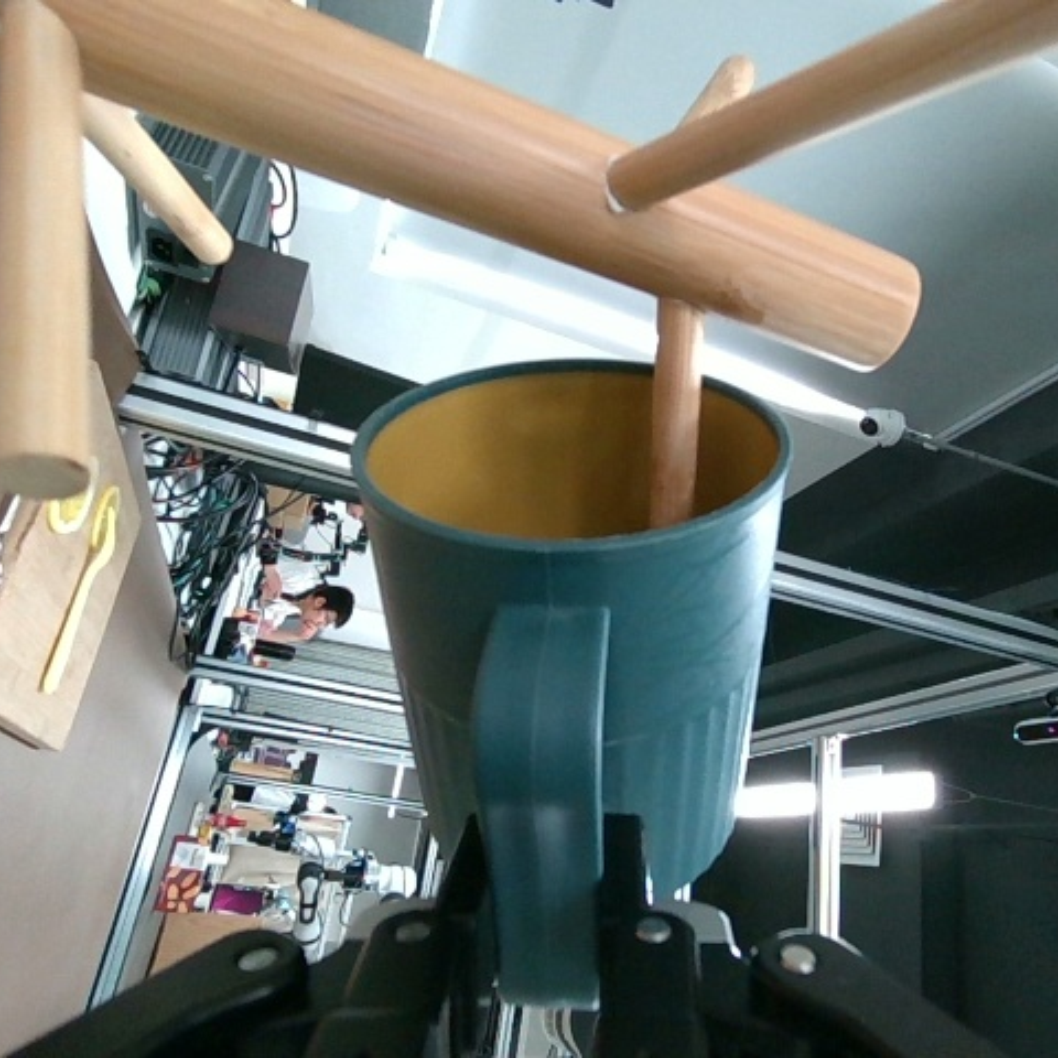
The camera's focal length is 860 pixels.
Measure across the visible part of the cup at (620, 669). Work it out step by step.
Physical size ≈ 6.4 cm
Edges: (405, 715), (761, 640)
Size in pixels = √((761 − 405)² + (715 − 640)²) = 364 px
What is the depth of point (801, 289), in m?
0.162
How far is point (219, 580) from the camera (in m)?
1.624
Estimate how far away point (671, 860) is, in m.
0.155
